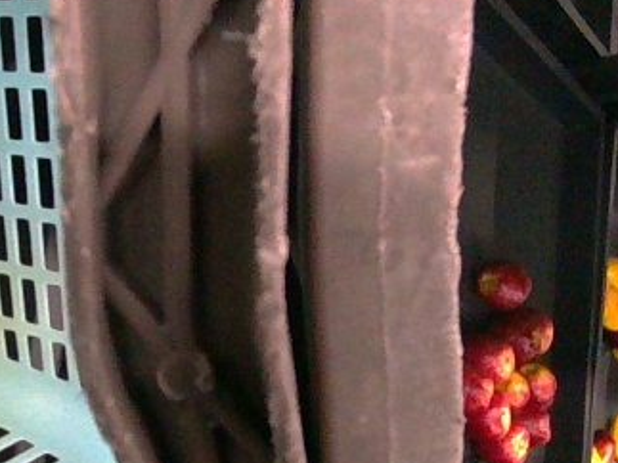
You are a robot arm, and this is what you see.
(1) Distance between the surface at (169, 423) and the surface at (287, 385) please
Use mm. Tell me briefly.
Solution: The estimated distance from the surface at (287, 385) to the surface at (169, 423) is 12 mm.
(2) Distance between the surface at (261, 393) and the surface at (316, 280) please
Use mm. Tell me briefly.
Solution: The estimated distance from the surface at (316, 280) to the surface at (261, 393) is 12 mm.
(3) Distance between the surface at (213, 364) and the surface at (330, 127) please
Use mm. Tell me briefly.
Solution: The estimated distance from the surface at (330, 127) to the surface at (213, 364) is 25 mm.
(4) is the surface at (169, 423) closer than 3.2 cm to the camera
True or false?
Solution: False.
